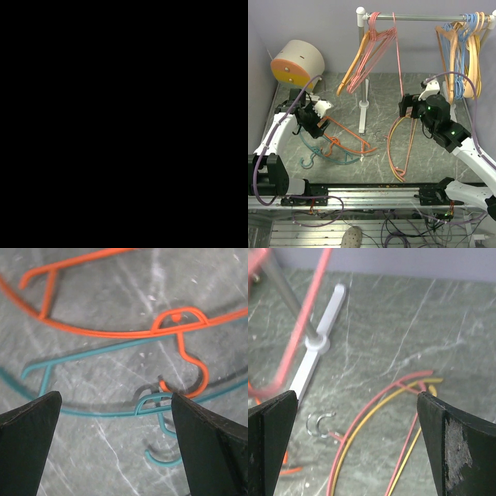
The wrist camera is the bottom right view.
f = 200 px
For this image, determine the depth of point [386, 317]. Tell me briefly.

Point [386, 317] sits about 535 mm away.

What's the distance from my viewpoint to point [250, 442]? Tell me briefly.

Its depth is about 87 mm.

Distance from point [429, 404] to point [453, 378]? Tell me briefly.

Approximately 365 mm.

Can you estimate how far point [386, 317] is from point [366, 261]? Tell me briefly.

I'd say 189 mm.

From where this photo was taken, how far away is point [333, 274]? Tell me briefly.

614 mm, roughly.

